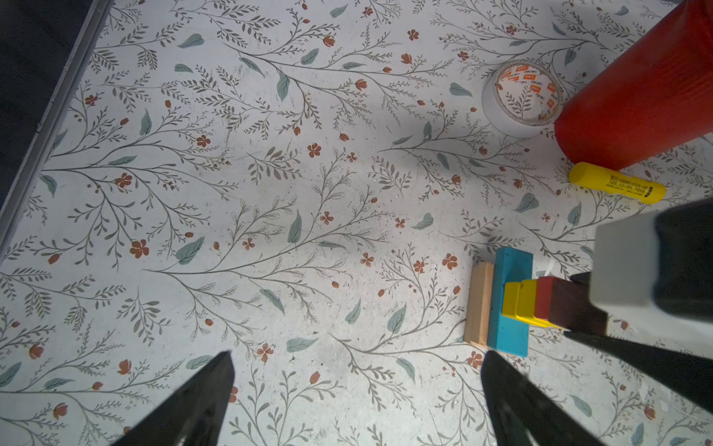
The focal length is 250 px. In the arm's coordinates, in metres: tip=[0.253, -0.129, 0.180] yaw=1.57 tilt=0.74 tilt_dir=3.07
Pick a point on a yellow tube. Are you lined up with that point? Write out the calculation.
Yellow tube: pixel (617, 183)
Going straight down, the gripper lands at: (342, 323)
Offset right in the picture ≈ 0.318 m
Offset up in the picture ≈ 0.143 m
Picture right, in the arm's axes = (cos(yaw), sin(yaw)) = (cos(1.57), sin(1.57)) = (0.001, 1.000)
Picture up, in the arm's axes = (-sin(yaw), cos(yaw)) = (-1.000, 0.001)
Move = offset right × picture right + offset up × picture up = 0.318 × (0.001, 1.000) + 0.143 × (-1.000, 0.001) = (-0.143, 0.318) m
Target = tip + move = (0.253, -0.129) + (-0.143, 0.318) = (0.110, 0.189) m
Length of the move = √((-0.143)² + 0.318²) = 0.349 m
Lined up (within 0.02 m)? 0.349 ≥ 0.02, so no
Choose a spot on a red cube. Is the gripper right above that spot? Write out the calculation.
Red cube: pixel (544, 298)
Going straight down, the gripper lands at: (342, 323)
Offset right in the picture ≈ 0.147 m
Offset up in the picture ≈ 0.023 m
Picture right, in the arm's axes = (cos(yaw), sin(yaw)) = (cos(1.57), sin(1.57)) = (0.001, 1.000)
Picture up, in the arm's axes = (-sin(yaw), cos(yaw)) = (-1.000, 0.001)
Move = offset right × picture right + offset up × picture up = 0.147 × (0.001, 1.000) + 0.023 × (-1.000, 0.001) = (-0.023, 0.147) m
Target = tip + move = (0.253, -0.129) + (-0.023, 0.147) = (0.230, 0.018) m
Length of the move = √((-0.023)² + 0.147²) = 0.149 m
Lined up (within 0.02 m)? 0.149 ≥ 0.02, so no
